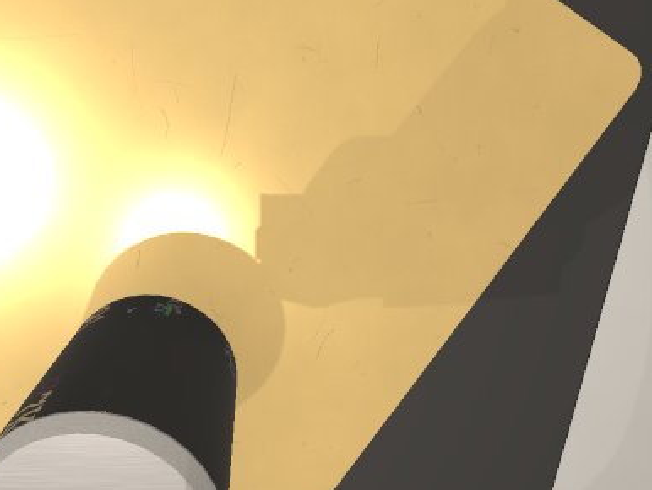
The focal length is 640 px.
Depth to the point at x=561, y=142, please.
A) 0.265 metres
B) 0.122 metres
A)

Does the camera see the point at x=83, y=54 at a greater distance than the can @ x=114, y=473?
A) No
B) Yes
B)

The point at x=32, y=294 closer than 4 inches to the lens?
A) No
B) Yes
A)

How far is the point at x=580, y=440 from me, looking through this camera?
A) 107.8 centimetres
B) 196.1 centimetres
A)

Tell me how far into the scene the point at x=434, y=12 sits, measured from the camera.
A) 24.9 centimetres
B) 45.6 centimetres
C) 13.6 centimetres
A)

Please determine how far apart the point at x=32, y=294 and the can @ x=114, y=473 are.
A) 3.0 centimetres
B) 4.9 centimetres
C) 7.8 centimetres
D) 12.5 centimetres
D)

